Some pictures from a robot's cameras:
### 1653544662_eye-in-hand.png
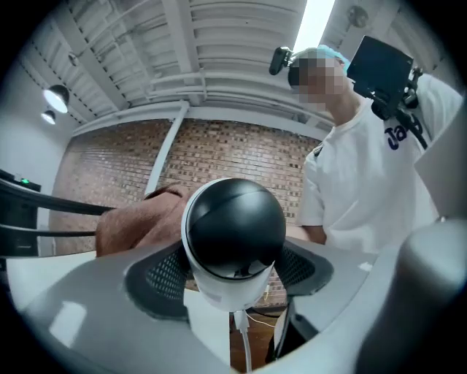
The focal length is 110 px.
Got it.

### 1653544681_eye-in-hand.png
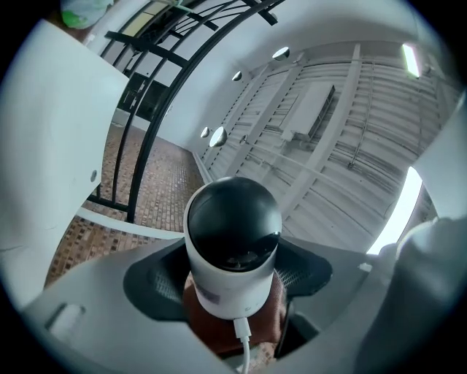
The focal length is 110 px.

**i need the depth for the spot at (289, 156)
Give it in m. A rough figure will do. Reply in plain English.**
Estimated at 2.0 m.

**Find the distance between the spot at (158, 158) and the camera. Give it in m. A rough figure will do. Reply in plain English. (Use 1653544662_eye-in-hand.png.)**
1.1 m, roughly.

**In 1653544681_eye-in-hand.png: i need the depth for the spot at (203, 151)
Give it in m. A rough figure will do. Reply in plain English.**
The camera is 5.9 m from the spot at (203, 151).

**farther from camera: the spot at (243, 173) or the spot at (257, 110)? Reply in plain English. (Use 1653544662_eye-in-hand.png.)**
The spot at (257, 110).

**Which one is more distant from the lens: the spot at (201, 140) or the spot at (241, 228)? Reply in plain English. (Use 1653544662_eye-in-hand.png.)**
The spot at (201, 140), it's more distant.

